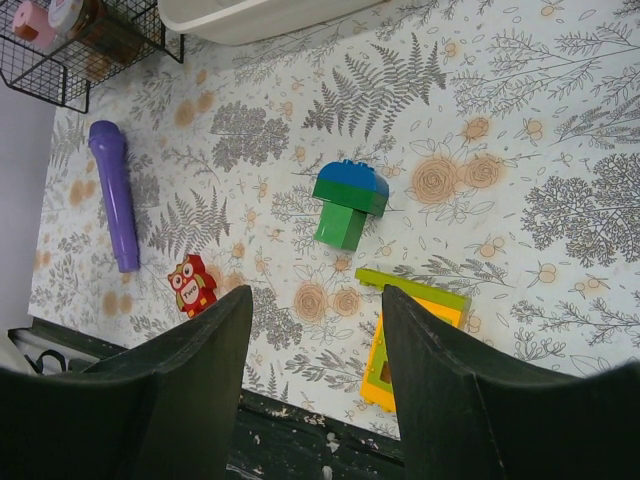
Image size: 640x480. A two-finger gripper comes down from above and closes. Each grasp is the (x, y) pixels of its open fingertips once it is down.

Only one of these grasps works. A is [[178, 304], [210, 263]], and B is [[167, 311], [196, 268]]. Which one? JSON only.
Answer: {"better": "A", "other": "finger_hits_object"}

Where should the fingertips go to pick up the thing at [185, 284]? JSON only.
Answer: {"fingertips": [[182, 316], [217, 269]]}

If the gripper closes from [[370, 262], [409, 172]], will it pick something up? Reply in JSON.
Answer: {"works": false, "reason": "slips"}

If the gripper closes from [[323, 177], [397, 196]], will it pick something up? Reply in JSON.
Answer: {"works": true}

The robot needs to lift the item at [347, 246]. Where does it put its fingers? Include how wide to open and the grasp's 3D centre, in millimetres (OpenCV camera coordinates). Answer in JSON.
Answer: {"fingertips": [[345, 253], [374, 164]], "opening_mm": 90, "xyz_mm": [38, -34, 380]}

